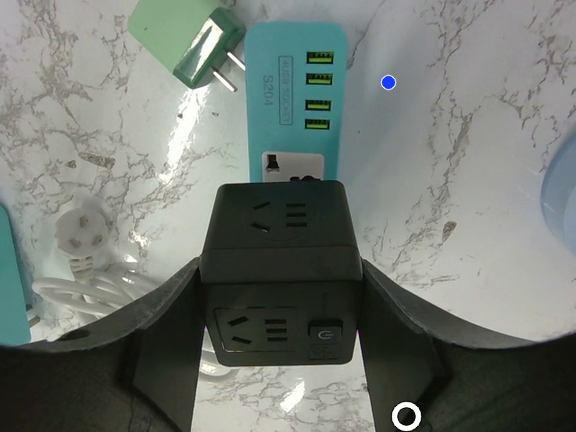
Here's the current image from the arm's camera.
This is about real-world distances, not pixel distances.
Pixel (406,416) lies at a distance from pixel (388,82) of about 17 cm.
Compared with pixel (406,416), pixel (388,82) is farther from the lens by 11 cm.
